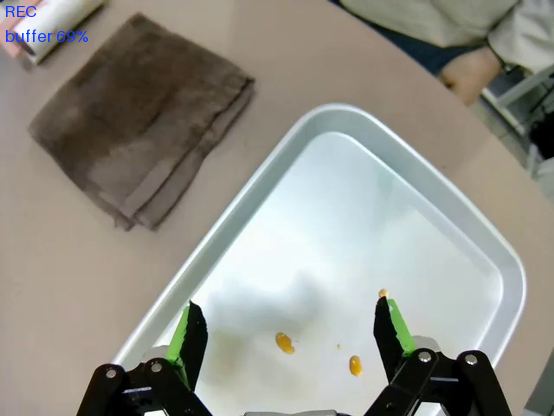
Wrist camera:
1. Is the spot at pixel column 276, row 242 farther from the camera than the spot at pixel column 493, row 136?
no
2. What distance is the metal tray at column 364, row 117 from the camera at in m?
0.254
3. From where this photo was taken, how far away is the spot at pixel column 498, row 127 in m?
1.280
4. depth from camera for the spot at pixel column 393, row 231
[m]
0.268
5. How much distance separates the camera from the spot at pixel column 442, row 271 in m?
0.269
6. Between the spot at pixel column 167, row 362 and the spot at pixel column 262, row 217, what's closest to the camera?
spot at pixel column 167, row 362
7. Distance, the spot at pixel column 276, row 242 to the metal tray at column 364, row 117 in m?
0.129
